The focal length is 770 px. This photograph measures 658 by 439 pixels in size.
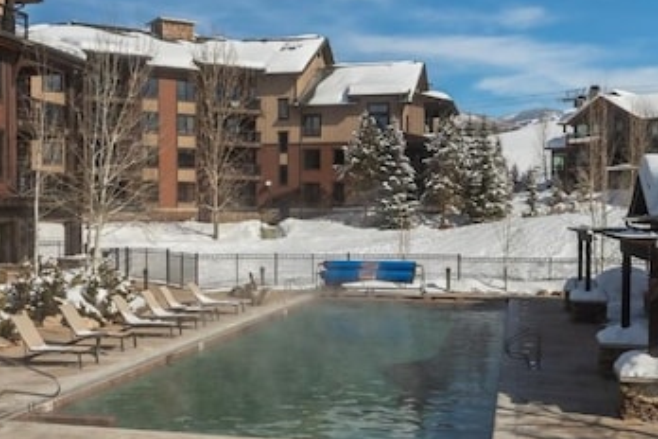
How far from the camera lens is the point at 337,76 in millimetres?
62063

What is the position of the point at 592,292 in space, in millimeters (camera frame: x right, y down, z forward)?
(7902, 2196, 23455)

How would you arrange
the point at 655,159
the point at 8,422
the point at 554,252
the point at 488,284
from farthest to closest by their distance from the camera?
the point at 554,252, the point at 488,284, the point at 655,159, the point at 8,422

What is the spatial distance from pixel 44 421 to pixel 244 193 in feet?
155

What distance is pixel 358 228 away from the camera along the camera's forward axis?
50350 millimetres

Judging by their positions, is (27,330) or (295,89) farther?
(295,89)

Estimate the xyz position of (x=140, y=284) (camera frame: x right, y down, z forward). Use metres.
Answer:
(-7.21, 2.50, 29.30)

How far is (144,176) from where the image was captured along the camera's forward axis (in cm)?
5092

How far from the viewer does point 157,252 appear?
38318 mm

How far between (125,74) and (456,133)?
824 inches

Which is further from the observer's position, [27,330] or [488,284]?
[488,284]

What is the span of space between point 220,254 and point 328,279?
415 inches

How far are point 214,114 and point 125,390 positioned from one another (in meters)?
41.9

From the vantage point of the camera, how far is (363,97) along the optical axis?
57.4m

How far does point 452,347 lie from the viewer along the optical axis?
19599mm

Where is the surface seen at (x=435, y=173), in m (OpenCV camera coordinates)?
(6.85, -2.97, 50.25)

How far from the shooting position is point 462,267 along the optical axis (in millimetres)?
39140

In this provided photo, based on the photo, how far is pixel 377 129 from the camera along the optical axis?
5158cm

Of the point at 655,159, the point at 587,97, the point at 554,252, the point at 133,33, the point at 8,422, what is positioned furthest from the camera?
the point at 587,97

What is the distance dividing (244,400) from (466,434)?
4227mm

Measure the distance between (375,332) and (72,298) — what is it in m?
8.43

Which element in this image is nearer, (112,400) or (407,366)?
(112,400)

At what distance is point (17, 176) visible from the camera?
103 feet
